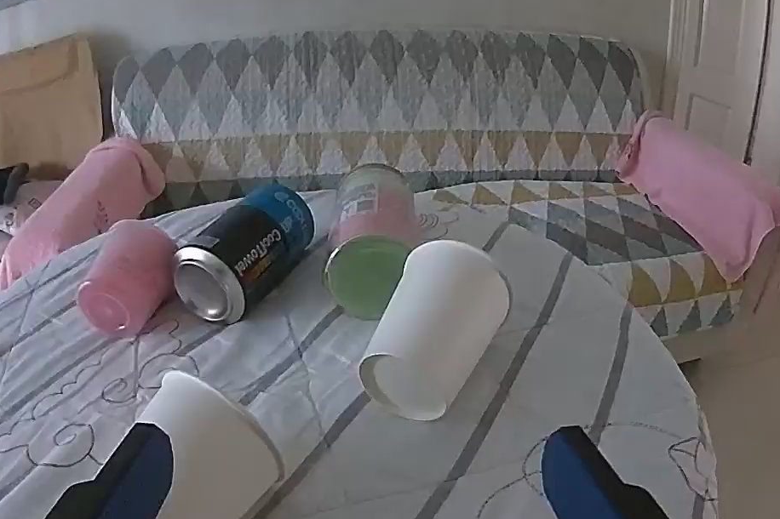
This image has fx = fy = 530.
nearest to cam (the green lid at pixel (x=364, y=268)|the white paper cup at pixel (x=450, y=303)) = The white paper cup.
distance between the pink cup at pixel (x=129, y=283) and the blue can at pixel (x=242, y=257) = 8.0 centimeters.
estimated width of the blue can at pixel (x=242, y=257) = 6.5 centimeters.
the white paper cup at pixel (x=450, y=303) measured length = 10.2 centimeters.
sensor-to-blue can at pixel (x=242, y=257) distance = 34.4 centimeters.
width across the white paper cup at pixel (x=450, y=303) = 5.7 centimeters.
